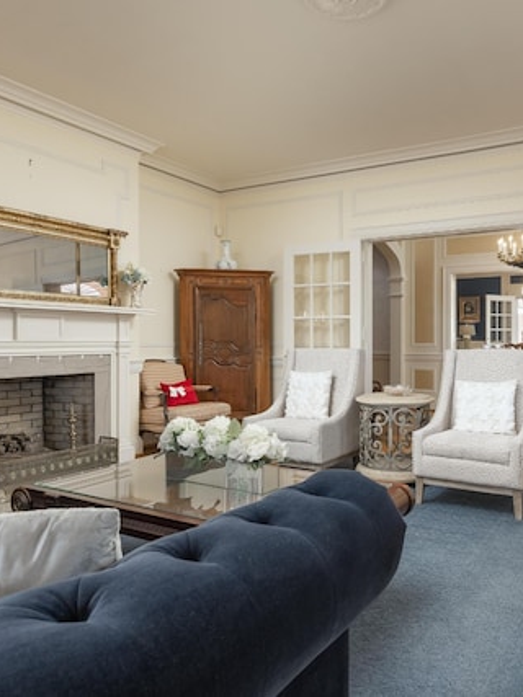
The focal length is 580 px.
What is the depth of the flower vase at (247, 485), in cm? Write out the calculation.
Edges: (230, 461), (230, 509)
Real size ≈ 20.4 cm
Size in the image = 509 − 461 = 48 px
Distance = focal length × real size ÷ size in the image = 580 × 20.4 ÷ 48 = 246.5 cm
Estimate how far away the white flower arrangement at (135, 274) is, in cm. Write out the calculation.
Edges: (118, 276), (149, 276)
Real size ≈ 24.9 cm
Size in the image = 149 − 118 = 31 px
Distance = focal length × real size ÷ size in the image = 580 × 24.9 ÷ 31 = 465.9 cm
